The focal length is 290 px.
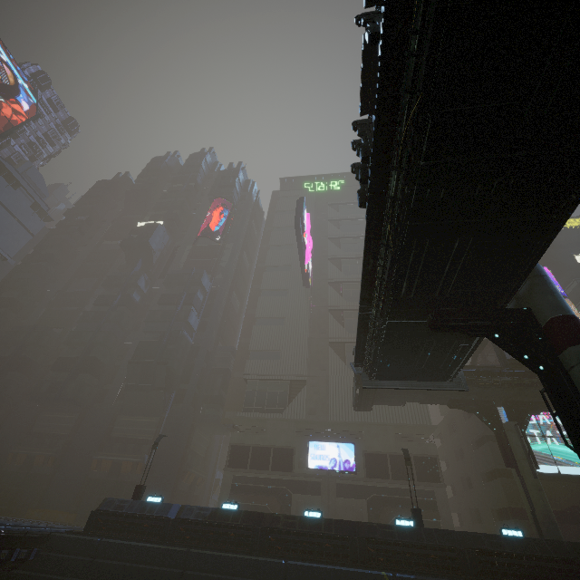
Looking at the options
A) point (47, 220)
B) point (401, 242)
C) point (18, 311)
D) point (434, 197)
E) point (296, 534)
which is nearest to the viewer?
point (434, 197)

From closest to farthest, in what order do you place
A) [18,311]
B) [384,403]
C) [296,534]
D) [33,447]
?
[296,534] < [384,403] < [33,447] < [18,311]

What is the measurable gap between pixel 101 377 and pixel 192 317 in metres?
15.7

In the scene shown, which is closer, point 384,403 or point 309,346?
point 384,403

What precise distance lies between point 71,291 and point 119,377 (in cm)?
2640

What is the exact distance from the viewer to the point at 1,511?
32.9 metres

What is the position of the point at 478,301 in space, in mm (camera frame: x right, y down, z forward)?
(6961, 419, 10734)

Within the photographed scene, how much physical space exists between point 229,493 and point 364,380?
2568cm

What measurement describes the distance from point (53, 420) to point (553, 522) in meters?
53.8

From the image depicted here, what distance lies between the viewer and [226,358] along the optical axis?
1844 inches

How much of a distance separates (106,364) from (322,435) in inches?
1336

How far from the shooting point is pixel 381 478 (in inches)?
1238

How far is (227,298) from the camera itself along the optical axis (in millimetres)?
54594

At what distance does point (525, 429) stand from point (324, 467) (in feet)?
64.3

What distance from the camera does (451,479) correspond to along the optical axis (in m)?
37.6

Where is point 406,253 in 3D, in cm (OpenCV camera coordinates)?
(372, -117, 927)

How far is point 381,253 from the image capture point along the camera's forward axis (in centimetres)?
991

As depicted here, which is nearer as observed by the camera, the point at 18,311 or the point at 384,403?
the point at 384,403

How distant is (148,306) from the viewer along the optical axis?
172 ft

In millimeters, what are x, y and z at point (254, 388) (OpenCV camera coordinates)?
(-4984, 13690, 40375)

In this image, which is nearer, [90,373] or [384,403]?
[384,403]

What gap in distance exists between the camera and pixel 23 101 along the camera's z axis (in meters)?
56.4

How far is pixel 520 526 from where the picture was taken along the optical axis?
24.2 metres
